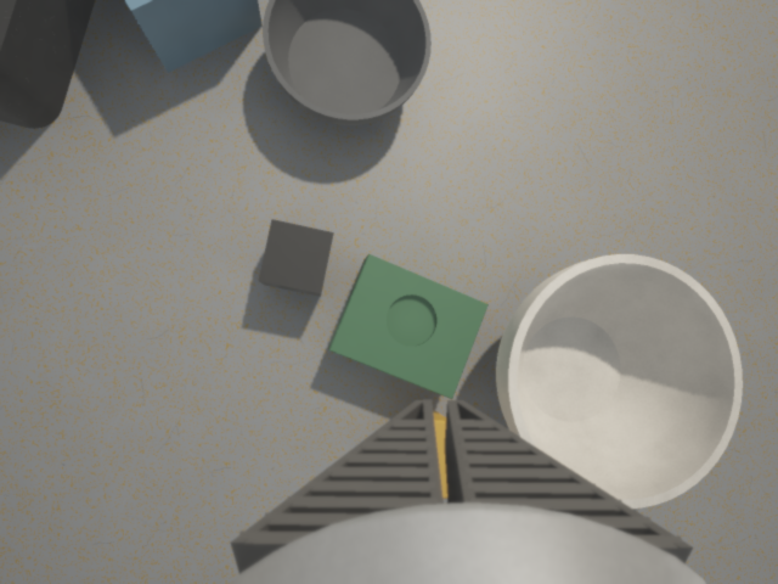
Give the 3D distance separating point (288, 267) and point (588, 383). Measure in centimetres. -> 17.9
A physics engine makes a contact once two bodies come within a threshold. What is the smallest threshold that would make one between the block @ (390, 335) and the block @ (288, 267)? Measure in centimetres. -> 1.4
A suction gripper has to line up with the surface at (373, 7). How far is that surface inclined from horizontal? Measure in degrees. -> 64
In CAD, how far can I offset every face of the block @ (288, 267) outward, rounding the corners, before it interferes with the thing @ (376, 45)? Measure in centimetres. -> 5.5
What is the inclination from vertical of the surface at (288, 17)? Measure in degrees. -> 21
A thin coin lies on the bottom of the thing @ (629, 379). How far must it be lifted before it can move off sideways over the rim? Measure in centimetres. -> 5.4
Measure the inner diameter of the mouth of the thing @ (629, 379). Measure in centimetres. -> 10.8
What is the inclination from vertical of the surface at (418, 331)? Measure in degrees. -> 90
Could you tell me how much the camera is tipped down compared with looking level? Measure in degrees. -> 81
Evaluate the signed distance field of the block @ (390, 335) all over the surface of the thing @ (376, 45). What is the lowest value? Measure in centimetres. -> 6.6
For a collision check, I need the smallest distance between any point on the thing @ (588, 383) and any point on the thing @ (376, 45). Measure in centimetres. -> 11.3
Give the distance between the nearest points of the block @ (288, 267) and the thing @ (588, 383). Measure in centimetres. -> 9.0
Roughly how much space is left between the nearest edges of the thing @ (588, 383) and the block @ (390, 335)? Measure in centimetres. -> 1.3
